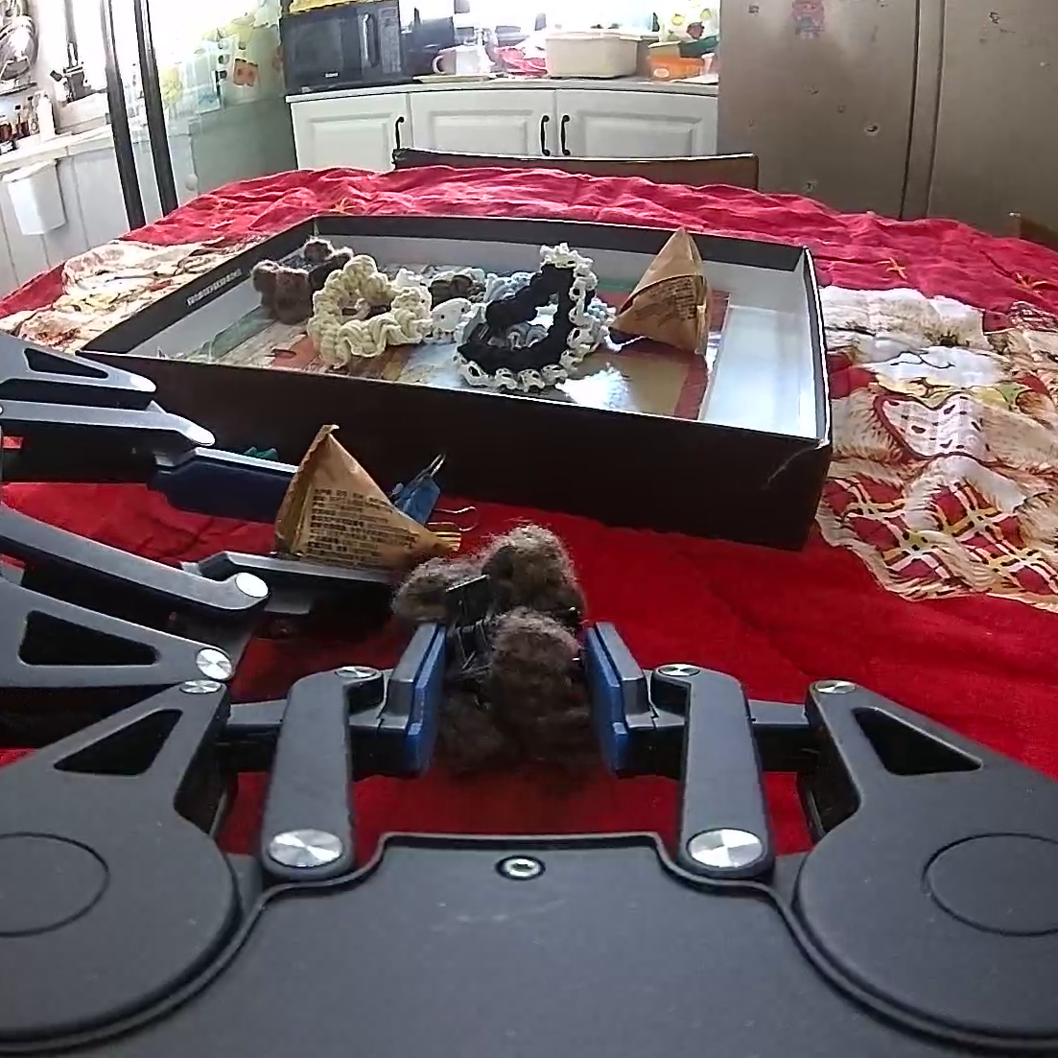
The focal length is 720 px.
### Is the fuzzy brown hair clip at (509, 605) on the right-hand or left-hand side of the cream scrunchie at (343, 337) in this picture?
right

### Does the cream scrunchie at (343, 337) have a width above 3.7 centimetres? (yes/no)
yes

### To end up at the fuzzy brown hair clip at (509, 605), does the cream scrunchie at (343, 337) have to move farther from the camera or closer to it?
closer

